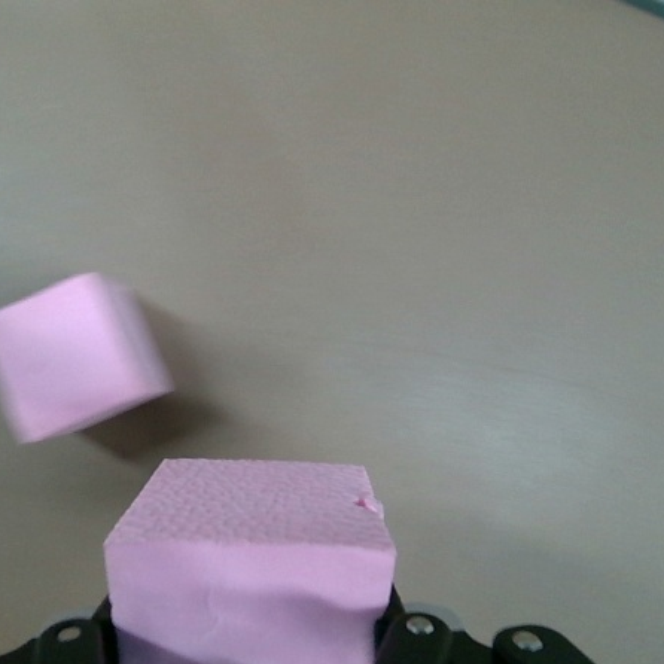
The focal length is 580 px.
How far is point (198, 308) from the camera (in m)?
0.325
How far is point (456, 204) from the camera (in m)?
0.327
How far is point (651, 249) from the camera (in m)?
0.326
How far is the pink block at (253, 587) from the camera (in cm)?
12.2
